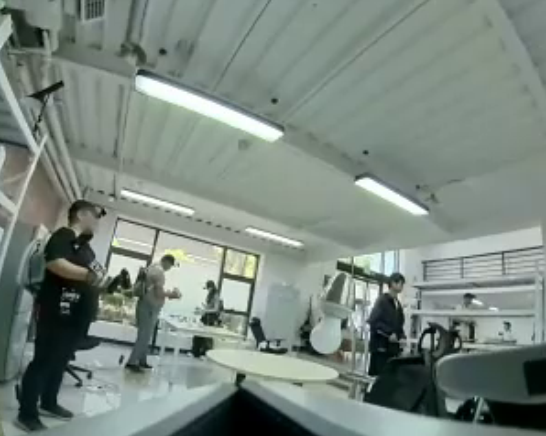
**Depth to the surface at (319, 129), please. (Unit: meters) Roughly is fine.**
Around 2.8 m.

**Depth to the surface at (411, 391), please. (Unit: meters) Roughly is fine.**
Around 1.3 m.

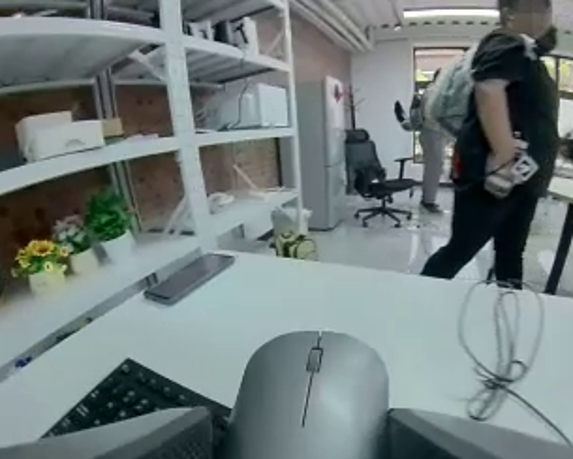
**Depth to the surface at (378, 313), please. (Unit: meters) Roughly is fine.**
Around 0.3 m.

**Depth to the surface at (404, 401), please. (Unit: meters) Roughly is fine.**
Around 0.2 m.

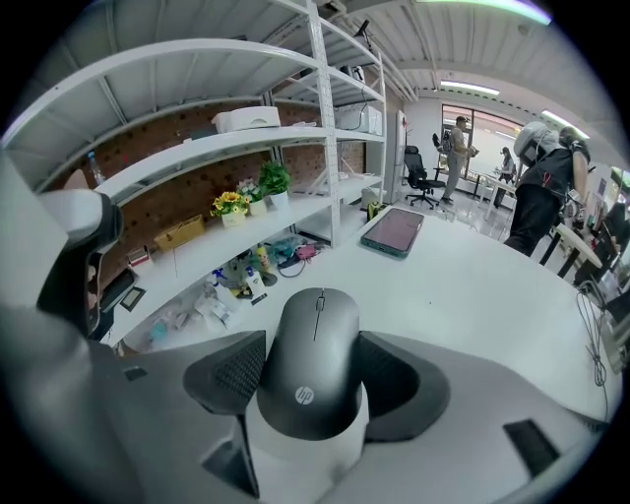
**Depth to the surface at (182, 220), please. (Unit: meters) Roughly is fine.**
Around 0.9 m.

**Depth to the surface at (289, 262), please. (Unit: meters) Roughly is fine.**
Around 1.1 m.

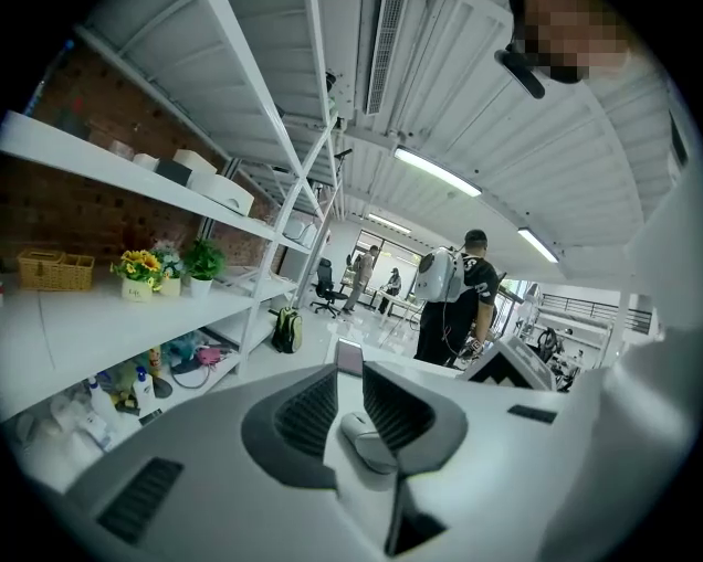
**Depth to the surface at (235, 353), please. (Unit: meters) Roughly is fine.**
Around 1.0 m.

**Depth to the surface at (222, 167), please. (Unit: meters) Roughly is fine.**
Around 0.9 m.

